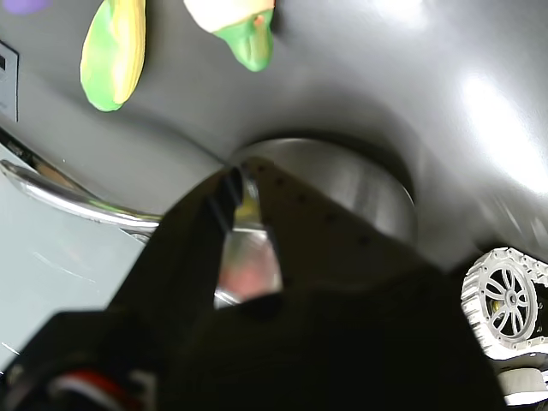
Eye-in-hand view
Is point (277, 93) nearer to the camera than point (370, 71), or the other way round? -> point (370, 71)
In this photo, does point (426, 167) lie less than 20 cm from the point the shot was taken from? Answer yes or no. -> no
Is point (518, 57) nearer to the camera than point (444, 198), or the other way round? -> point (518, 57)
